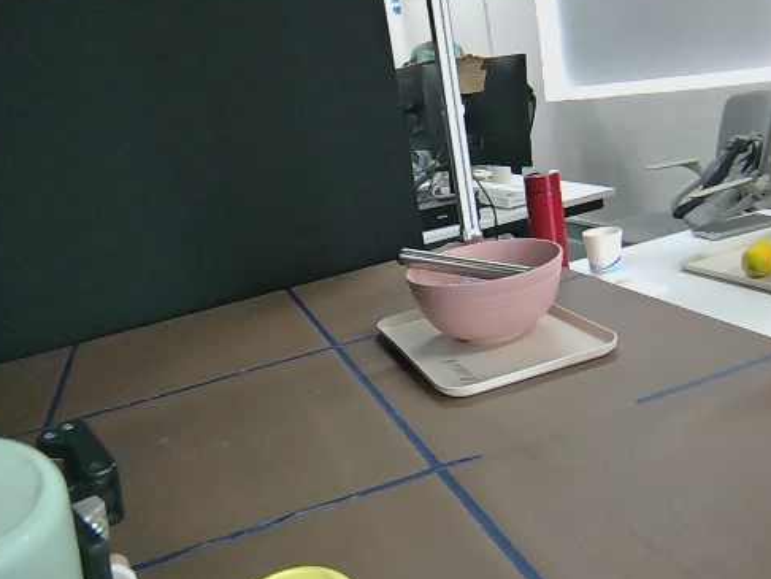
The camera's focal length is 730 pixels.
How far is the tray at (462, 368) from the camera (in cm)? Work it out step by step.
Real span ≈ 25.8 cm
Opposite edges: (404, 354), (613, 347)
Apparent span = √((613 - 404)² + (354 - 347)²) = 209 px
Depth = focal length · real span / apparent span = 730 · 25.8 / 209 = 90.1 cm
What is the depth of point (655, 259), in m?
1.444
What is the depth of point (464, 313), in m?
0.866
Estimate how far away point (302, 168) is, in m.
1.372
